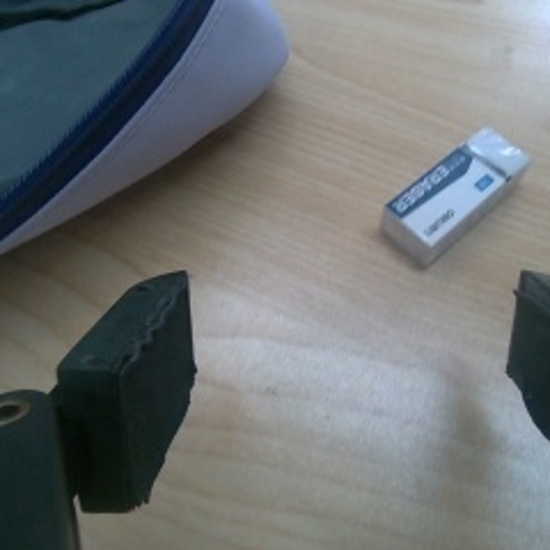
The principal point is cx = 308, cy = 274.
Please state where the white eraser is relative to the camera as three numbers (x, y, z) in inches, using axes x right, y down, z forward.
(1.5, -0.8, 5.2)
